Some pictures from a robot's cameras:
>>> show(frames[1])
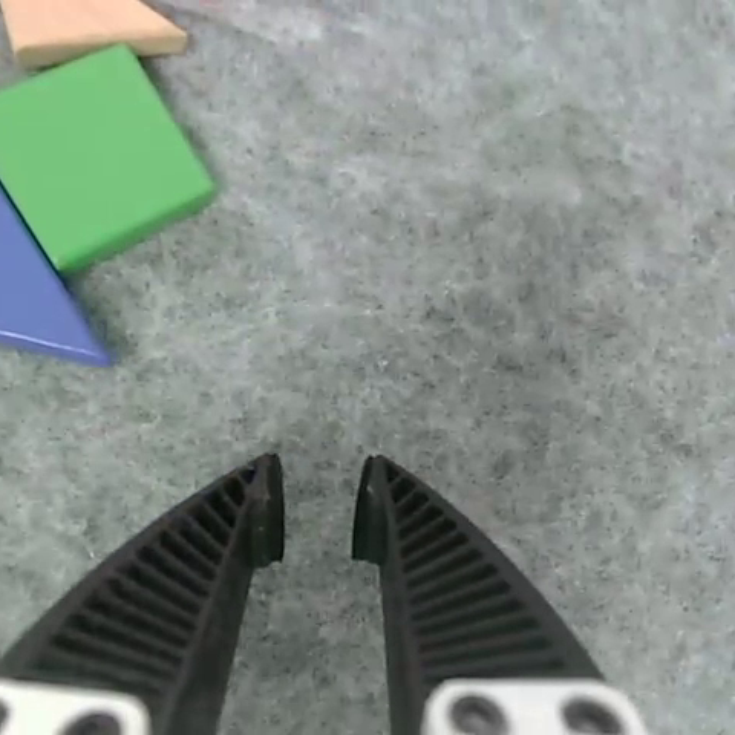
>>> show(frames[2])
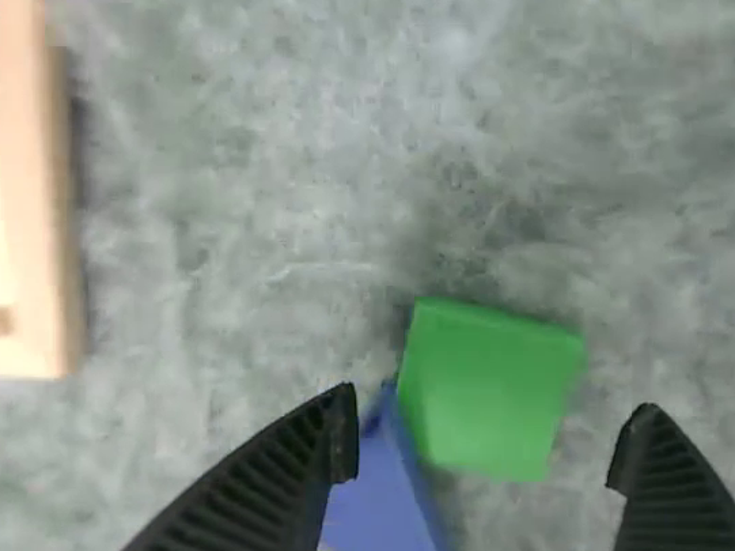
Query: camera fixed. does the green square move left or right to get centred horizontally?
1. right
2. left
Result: 2.
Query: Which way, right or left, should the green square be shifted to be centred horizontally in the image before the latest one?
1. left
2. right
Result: 2.
